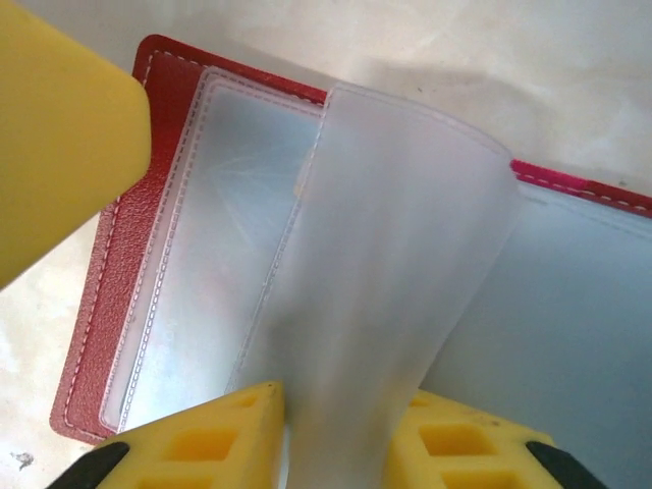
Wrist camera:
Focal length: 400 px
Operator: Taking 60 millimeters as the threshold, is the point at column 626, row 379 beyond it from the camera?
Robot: yep
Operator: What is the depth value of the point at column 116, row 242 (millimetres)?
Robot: about 106 millimeters
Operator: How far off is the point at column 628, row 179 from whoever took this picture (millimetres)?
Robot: about 85 millimeters
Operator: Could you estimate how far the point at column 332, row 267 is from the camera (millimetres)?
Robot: about 92 millimeters
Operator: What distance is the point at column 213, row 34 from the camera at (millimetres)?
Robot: about 98 millimeters
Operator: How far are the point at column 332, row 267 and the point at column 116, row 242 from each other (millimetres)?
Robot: about 59 millimeters
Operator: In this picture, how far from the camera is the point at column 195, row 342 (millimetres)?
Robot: about 103 millimeters
